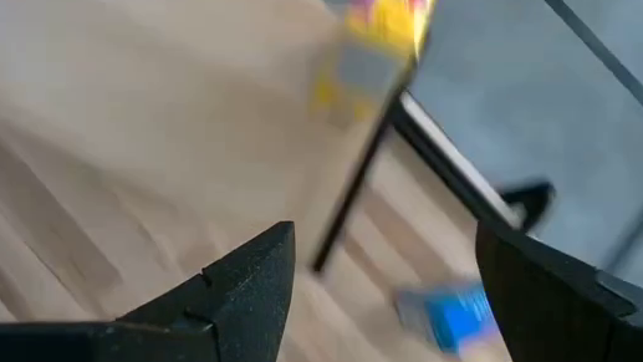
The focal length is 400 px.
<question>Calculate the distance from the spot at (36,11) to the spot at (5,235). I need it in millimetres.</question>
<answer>Approx. 225 millimeters</answer>
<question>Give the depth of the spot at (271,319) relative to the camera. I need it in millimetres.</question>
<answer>Approx. 86 millimeters</answer>
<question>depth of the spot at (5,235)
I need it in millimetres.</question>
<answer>Approx. 406 millimeters</answer>
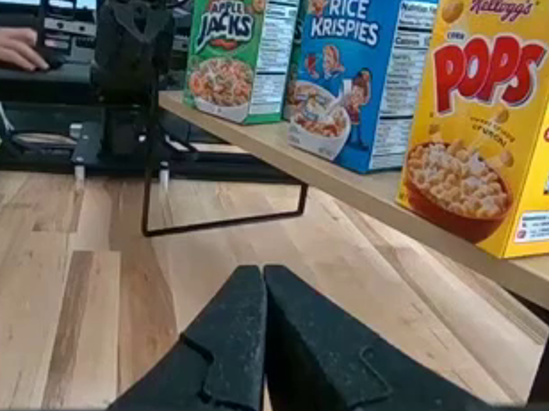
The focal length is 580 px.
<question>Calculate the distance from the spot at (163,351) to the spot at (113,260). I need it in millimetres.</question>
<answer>Approx. 143 millimeters</answer>
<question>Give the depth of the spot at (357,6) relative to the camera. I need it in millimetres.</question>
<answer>Approx. 336 millimeters</answer>
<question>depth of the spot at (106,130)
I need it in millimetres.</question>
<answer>Approx. 731 millimeters</answer>
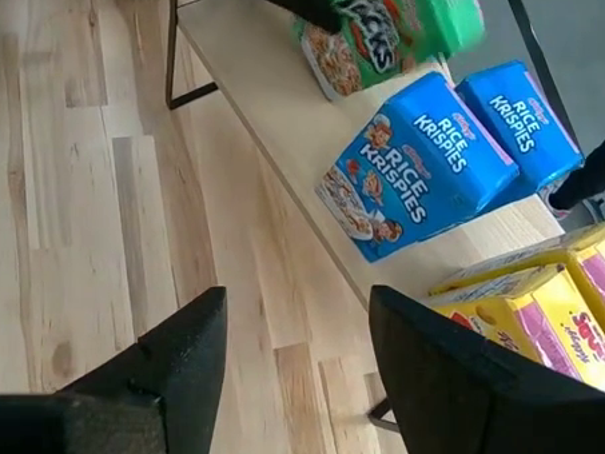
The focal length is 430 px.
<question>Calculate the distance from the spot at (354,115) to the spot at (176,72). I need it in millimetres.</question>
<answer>Approx. 246 millimeters</answer>
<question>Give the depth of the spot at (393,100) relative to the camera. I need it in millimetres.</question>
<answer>Approx. 229 millimeters</answer>
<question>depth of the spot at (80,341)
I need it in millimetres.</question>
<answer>Approx. 387 millimeters</answer>
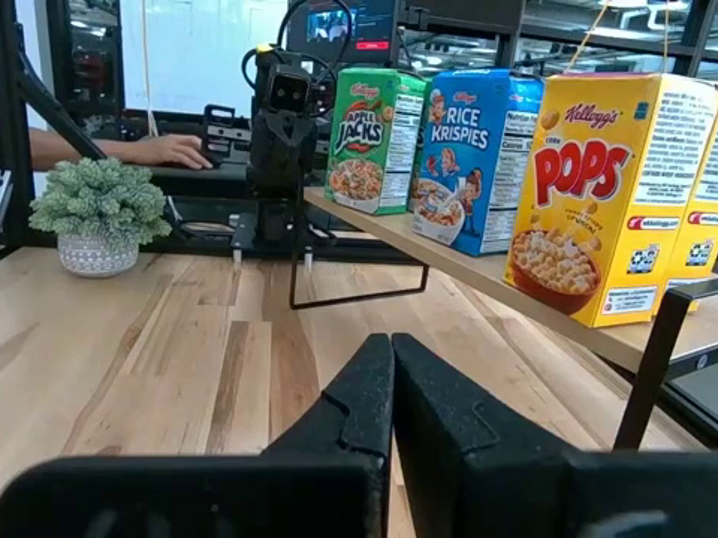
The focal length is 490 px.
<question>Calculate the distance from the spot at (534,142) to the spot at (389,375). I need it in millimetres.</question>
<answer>Approx. 233 millimeters</answer>
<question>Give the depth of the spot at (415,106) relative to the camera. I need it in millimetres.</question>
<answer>Approx. 422 millimeters</answer>
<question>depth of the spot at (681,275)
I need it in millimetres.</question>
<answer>Approx. 257 millimeters</answer>
